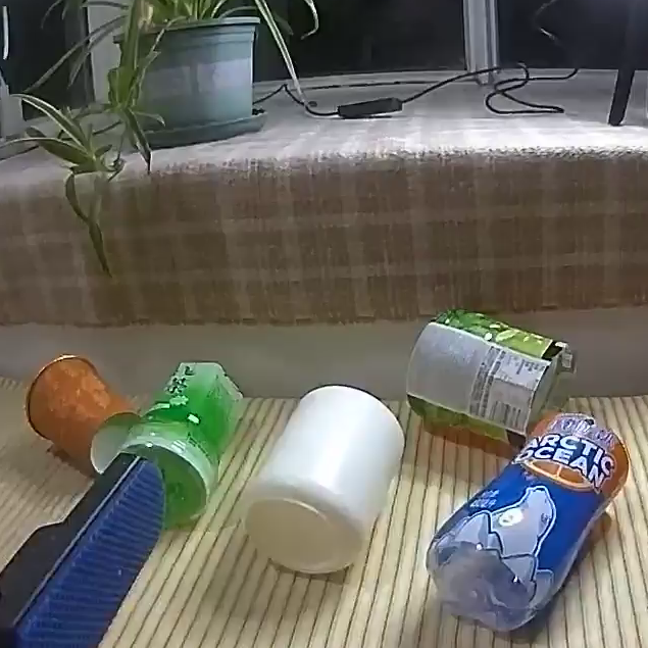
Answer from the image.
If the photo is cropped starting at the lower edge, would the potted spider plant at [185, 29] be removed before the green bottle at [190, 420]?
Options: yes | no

no

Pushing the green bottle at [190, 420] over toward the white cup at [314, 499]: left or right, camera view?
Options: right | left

right

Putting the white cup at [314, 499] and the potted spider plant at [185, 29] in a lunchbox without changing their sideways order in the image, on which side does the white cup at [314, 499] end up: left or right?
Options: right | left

right

